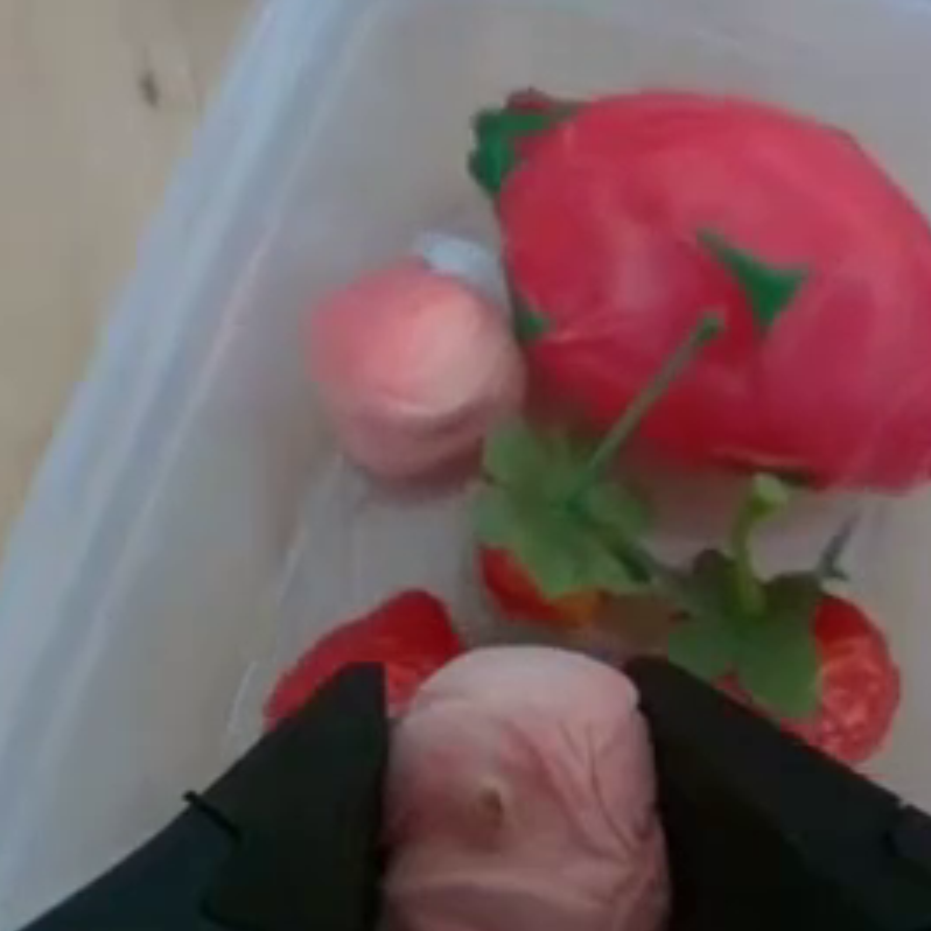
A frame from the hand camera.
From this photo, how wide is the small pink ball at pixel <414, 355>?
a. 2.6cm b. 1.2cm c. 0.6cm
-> a
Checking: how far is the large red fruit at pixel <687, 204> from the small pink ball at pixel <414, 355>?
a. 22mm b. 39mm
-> b
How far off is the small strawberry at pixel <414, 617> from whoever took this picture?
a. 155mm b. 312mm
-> a
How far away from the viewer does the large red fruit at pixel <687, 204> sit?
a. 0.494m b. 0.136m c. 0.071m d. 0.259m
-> b
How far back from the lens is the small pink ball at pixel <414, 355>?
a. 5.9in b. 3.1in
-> a
